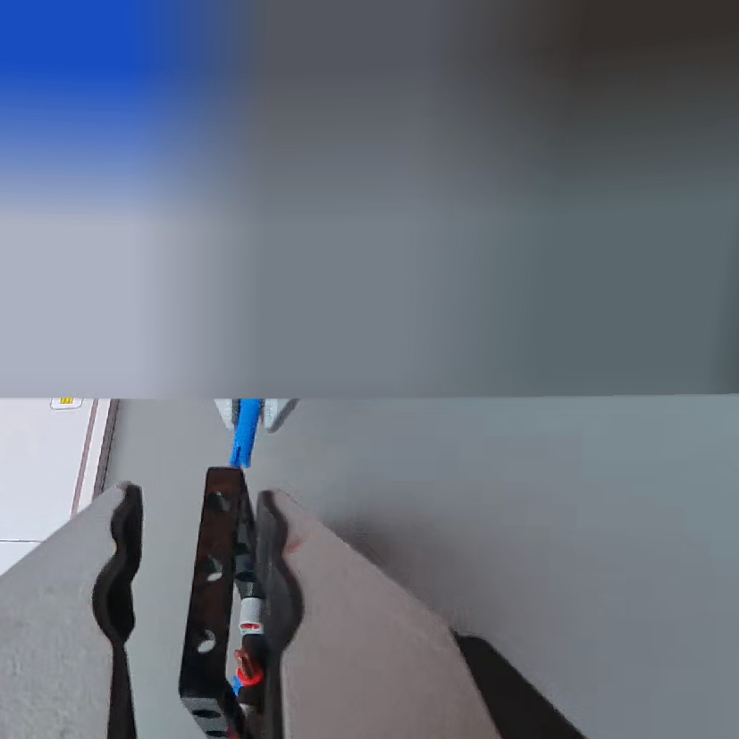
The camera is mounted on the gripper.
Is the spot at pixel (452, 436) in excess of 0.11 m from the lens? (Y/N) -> Y.
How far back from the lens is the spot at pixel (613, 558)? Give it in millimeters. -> 244 mm.
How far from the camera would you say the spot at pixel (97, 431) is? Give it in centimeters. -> 27.1 cm.
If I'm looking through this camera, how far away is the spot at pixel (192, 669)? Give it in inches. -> 5.0 in.
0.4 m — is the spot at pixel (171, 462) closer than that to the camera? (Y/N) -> Y.
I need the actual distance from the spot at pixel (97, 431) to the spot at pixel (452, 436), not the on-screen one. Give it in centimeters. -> 13.4 cm.
